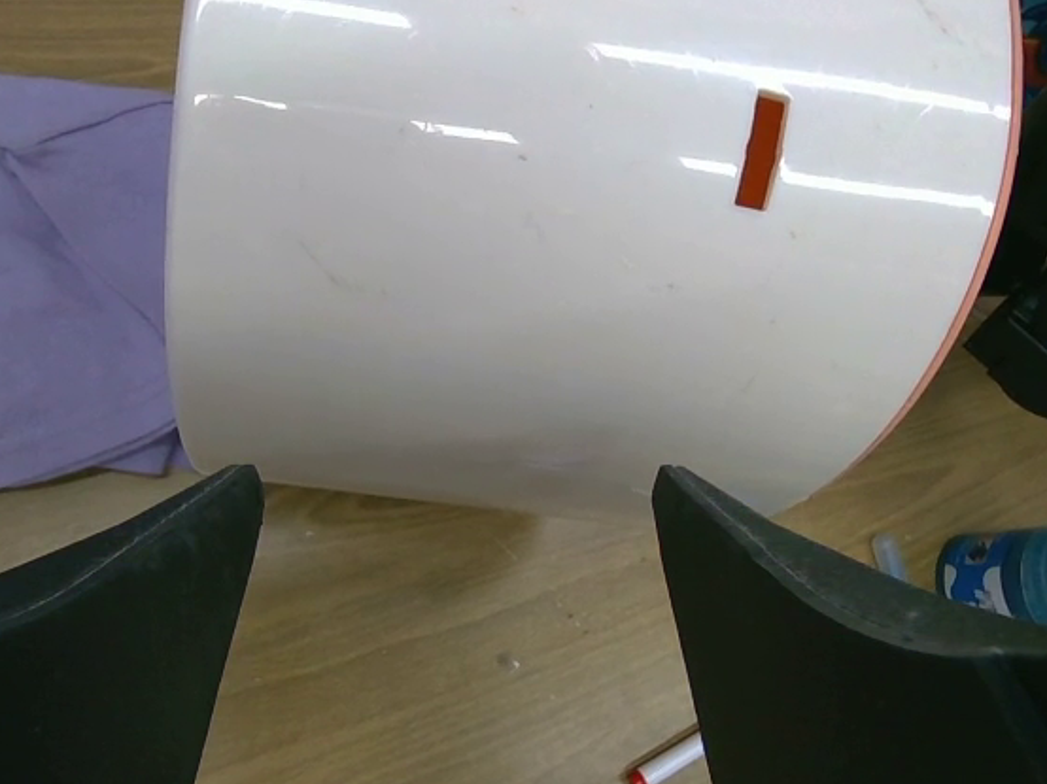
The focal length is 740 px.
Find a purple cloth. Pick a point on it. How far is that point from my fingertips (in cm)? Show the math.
Where the fingertips would meet: pixel (455, 484), depth ≈ 14.9 cm
Purple cloth: pixel (21, 187), depth ≈ 29.9 cm
Forward = object depth − fingertip depth = 29.9 − 14.9 = 15.0 cm
Right of the fingertips ≈ -18.3 cm
Down from the fingertips ≈ -10.1 cm
Straight-line distance = √(forward² + right² + down²) = √(15.0² + (-18.3)² + (-10.1)²) = 25.7 cm
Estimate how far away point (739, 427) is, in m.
0.172
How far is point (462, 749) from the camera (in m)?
0.329
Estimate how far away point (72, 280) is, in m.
0.297
